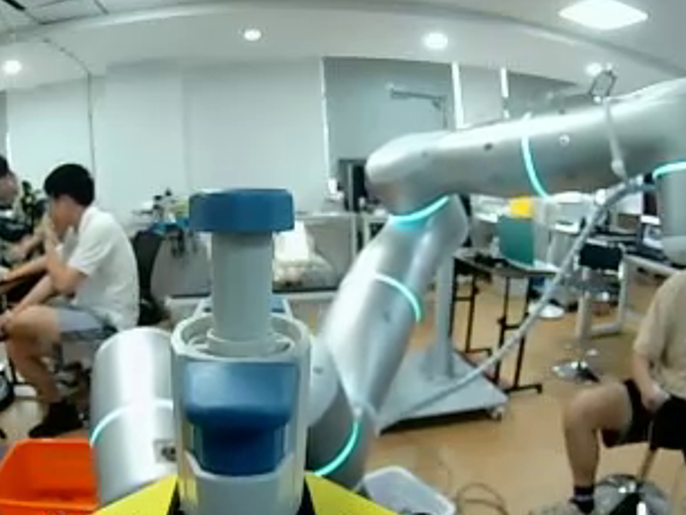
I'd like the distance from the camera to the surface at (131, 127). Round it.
4.68 metres
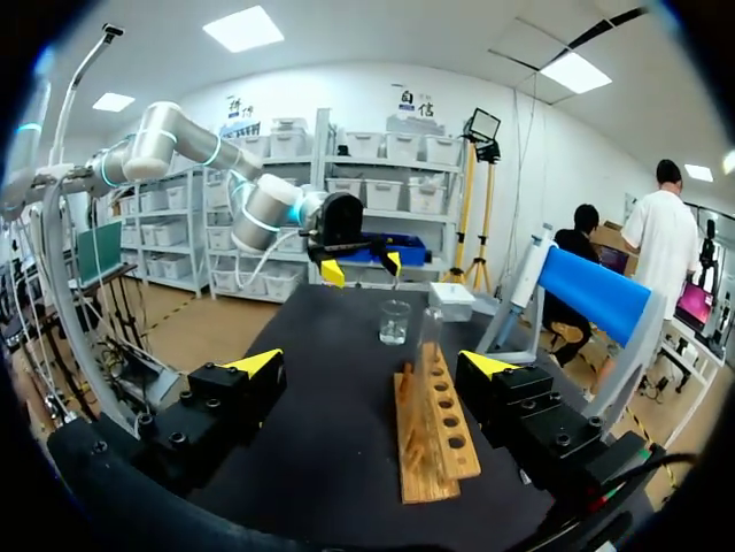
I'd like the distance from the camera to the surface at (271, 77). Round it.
1.95 metres
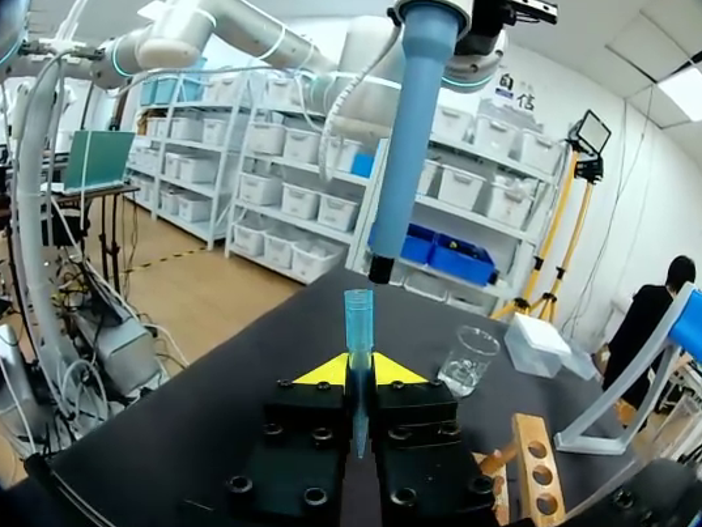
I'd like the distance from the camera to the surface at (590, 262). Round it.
1.73 metres
